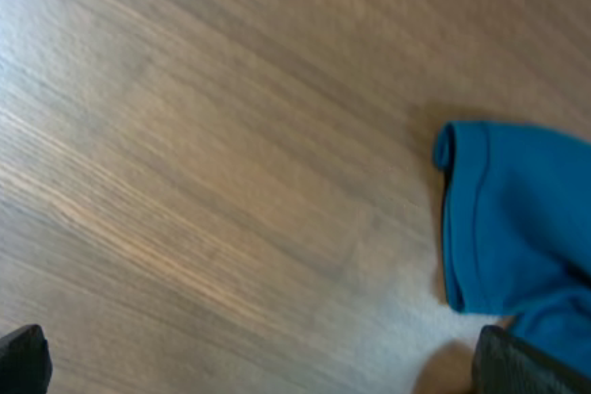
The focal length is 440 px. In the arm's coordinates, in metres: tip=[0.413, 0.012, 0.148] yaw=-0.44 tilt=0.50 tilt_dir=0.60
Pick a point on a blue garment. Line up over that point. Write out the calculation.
Blue garment: pixel (569, 225)
Going straight down, the gripper lands at: (186, 243)
Offset right in the picture ≈ 0.250 m
Offset up in the picture ≈ 0.007 m
Picture right, in the arm's axes = (cos(yaw), sin(yaw)) = (cos(-0.44), sin(-0.44)) = (0.905, -0.426)
Picture up, in the arm's axes = (-sin(yaw), cos(yaw)) = (0.426, 0.905)
Move = offset right × picture right + offset up × picture up = 0.250 × (0.905, -0.426) + 0.007 × (0.426, 0.905) = (0.229, -0.100) m
Goal = tip + move = (0.413, 0.012) + (0.229, -0.100) = (0.642, -0.088) m
Distance to move = √(0.229² + (-0.100)²) = 0.250 m
Lined up already (within 0.02 m)? 0.250 ≥ 0.02, so no
